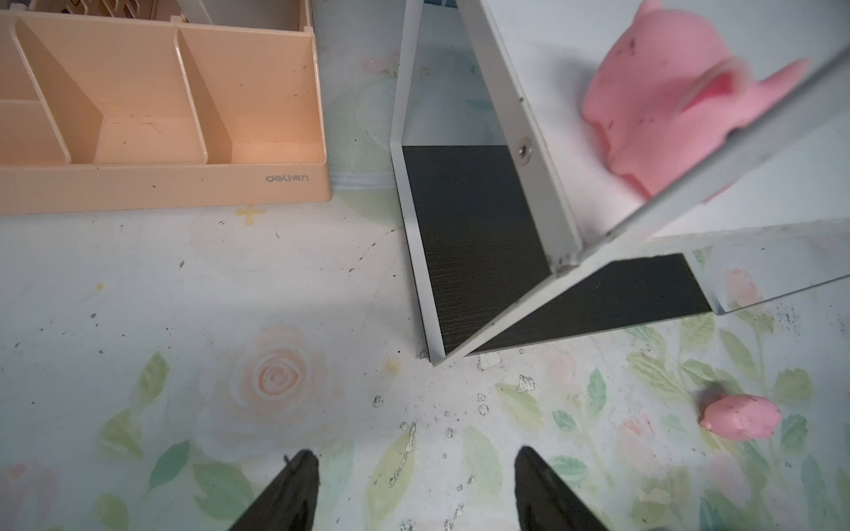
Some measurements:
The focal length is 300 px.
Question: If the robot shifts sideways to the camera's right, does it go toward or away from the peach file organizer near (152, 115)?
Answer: Away from.

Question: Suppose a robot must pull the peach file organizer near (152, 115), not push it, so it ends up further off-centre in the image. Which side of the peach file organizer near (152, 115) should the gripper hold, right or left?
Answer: Left.

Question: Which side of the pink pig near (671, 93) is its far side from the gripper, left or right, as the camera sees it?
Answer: Right.

